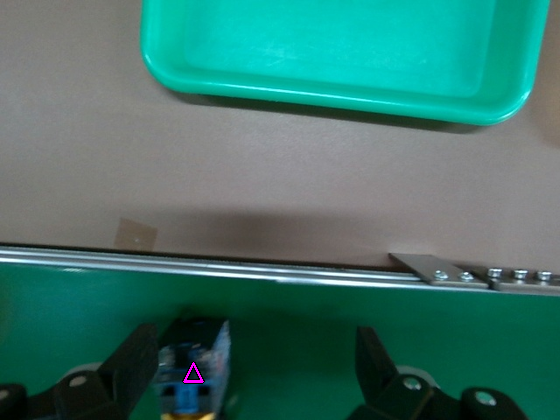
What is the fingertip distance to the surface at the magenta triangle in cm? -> 3
